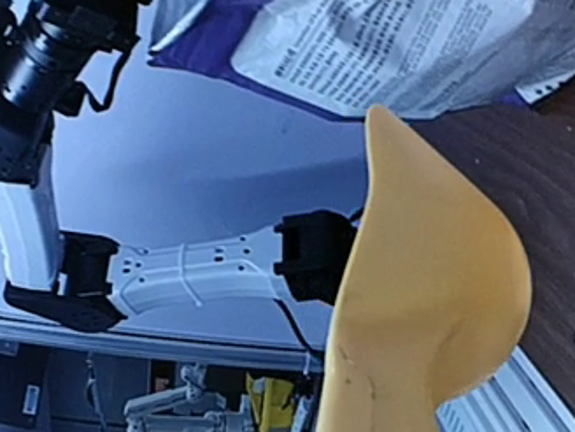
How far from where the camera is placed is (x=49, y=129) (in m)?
0.457

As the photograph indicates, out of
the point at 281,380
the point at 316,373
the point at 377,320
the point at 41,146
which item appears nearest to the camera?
the point at 377,320

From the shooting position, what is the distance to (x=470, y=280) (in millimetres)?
123

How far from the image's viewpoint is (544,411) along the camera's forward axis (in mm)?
374

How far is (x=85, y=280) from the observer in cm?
60.7

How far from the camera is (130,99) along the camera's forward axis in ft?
2.431

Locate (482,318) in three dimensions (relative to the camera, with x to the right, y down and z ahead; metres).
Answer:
(0.042, 0.022, 0.122)

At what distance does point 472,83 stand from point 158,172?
1.752 ft

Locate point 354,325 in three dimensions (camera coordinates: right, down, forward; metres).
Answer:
(0.013, 0.021, 0.115)

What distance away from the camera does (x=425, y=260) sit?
12.4 centimetres

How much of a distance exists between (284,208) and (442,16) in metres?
0.573

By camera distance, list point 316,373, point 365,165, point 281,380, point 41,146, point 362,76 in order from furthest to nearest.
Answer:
point 281,380
point 316,373
point 365,165
point 41,146
point 362,76

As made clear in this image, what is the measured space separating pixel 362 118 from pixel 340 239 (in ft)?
0.791

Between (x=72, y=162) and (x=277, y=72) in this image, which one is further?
(x=72, y=162)

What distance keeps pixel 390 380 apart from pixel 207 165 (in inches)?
27.53

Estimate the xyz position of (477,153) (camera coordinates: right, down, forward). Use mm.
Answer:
(176, -59, 533)

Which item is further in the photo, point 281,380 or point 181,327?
point 281,380

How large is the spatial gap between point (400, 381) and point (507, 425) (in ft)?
1.209

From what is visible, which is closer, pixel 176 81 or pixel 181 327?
pixel 176 81

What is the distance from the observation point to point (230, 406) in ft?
4.962

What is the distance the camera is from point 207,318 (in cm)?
85.5

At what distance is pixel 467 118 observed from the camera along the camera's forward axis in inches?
22.21

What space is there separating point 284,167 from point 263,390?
551mm
